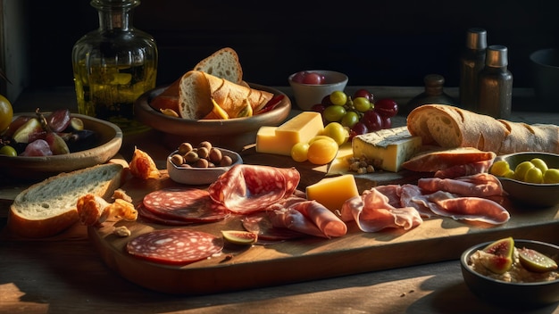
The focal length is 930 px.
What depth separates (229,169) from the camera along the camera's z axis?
2625 mm

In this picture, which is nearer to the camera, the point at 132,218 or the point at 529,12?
the point at 132,218

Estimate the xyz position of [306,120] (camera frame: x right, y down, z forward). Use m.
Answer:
(0.09, -0.12, 3.02)

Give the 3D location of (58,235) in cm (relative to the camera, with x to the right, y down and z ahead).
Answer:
(-59, 21, 249)

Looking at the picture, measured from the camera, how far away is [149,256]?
2.19 metres

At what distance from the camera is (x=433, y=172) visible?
9.27ft

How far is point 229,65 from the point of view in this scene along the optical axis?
331 centimetres

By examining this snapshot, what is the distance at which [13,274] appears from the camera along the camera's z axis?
2.29 metres

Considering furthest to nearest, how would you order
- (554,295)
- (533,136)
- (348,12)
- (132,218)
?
(348,12), (533,136), (132,218), (554,295)

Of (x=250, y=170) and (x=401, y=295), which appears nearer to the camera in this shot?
(x=401, y=295)

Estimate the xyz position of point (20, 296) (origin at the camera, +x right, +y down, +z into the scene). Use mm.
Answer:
(-602, 325, 2172)

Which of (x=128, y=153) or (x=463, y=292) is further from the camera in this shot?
(x=128, y=153)

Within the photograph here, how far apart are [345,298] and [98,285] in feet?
1.93

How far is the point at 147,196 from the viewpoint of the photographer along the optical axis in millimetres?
2525

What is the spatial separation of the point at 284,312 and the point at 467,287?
0.45m

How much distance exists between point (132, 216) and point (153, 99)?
0.89m

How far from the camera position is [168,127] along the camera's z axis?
2986 mm

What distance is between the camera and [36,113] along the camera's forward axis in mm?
3012

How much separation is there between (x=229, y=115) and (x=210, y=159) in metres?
0.37

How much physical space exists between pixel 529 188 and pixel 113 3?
5.07 ft

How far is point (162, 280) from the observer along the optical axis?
2.18m

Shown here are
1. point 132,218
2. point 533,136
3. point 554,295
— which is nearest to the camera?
point 554,295

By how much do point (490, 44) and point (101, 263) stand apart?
2.26 m
